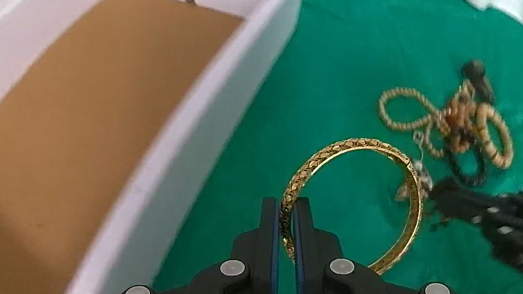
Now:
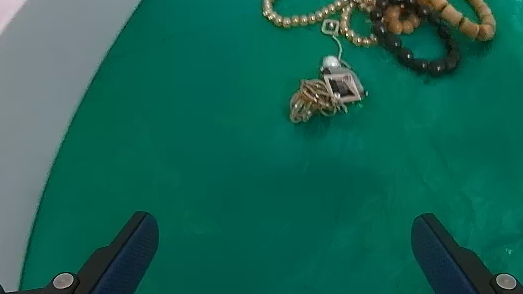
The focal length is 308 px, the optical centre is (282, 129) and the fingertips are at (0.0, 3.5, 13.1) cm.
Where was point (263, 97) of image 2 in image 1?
[377, 180]
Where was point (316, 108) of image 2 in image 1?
[410, 197]
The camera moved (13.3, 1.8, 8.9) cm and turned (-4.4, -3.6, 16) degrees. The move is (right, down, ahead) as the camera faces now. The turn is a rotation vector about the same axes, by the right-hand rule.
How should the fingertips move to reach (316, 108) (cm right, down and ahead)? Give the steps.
Match in image 1: (410, 197)
Lens distortion: too large to triangulate
Depth ~ 18.2 cm
Right of the camera = (x - centre x) * depth / focal length = (316 - 282) * 18.2 / 308 = 2.0 cm
Down from the camera = (y - centre y) * depth / focal length = (108 - 129) * 18.2 / 308 = -1.2 cm
Offset = (right, down, depth) - fingertips = (2.0, -1.2, 18.2) - (0.0, 3.5, 13.1) = (2.0, -4.7, 5.1) cm
Between the fingers? no
